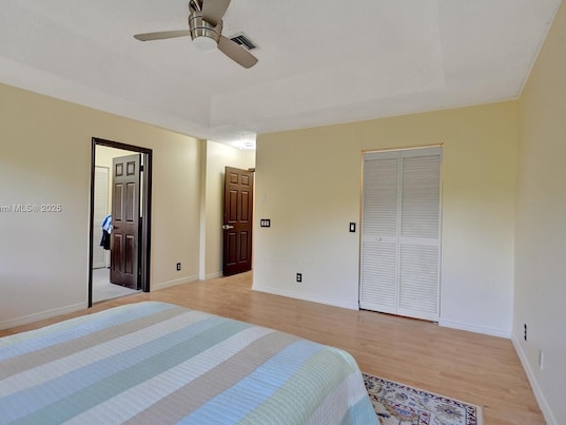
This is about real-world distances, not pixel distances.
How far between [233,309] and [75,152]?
2.67 m

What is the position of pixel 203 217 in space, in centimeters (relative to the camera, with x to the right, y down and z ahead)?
(-139, 9, 528)

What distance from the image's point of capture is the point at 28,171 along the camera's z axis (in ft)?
10.0

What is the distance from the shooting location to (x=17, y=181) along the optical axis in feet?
9.76

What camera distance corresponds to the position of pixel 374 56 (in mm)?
3012

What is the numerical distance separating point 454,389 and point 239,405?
6.42ft

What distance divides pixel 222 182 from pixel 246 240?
1.30 metres

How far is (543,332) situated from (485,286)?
1.31 m

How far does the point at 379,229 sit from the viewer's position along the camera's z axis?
396 cm

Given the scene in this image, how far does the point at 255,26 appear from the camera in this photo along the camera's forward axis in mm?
2446

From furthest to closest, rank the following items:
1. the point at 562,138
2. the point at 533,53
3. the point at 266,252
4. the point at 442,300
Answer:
the point at 266,252
the point at 442,300
the point at 533,53
the point at 562,138

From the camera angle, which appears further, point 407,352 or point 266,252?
point 266,252

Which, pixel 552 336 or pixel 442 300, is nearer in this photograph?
pixel 552 336

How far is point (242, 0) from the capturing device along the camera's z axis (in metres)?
2.13

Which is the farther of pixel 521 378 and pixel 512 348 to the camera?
pixel 512 348

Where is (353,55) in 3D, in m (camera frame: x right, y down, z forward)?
(0.66, -1.50, 2.97)

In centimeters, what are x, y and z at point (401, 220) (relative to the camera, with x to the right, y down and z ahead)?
(142, 10, 385)

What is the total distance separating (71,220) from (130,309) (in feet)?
7.26

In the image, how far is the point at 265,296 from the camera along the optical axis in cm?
449

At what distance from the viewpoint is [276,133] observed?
468 centimetres

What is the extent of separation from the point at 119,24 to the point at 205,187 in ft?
10.1

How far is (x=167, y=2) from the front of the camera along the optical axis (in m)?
2.12

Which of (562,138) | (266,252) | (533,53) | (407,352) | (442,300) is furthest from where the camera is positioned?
(266,252)
